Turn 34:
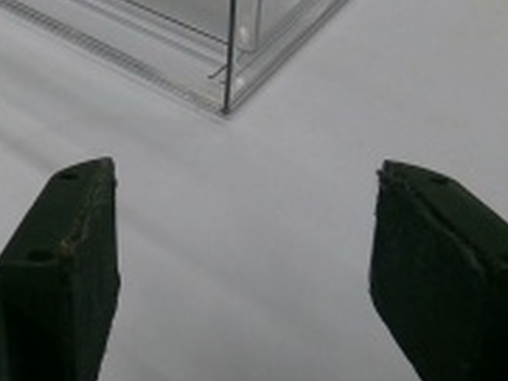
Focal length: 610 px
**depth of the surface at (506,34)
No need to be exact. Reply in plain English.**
Approximately 10 inches.

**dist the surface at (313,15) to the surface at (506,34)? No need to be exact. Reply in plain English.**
My estimate is 3 inches.

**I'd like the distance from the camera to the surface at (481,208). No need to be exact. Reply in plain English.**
Around 4 inches.

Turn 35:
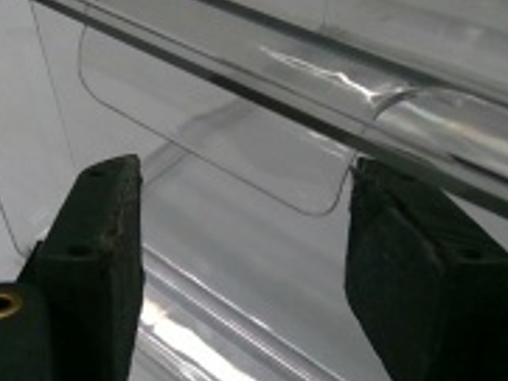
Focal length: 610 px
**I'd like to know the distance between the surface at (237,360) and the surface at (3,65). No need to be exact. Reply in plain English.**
approx 4 inches

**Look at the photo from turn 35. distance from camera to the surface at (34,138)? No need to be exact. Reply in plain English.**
The camera is 7 inches from the surface at (34,138).

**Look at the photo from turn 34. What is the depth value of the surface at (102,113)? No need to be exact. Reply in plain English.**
Roughly 8 inches.

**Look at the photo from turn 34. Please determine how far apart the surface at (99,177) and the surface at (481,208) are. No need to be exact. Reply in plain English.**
Somewhere around 2 inches.

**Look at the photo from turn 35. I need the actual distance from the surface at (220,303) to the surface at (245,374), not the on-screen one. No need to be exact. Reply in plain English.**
Roughly 1 inch.

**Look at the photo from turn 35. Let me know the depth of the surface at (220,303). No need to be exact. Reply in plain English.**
It's 8 inches away.

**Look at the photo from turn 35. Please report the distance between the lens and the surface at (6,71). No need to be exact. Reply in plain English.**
Estimated at 6 inches.

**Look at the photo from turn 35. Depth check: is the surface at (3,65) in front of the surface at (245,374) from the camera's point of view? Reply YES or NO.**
YES

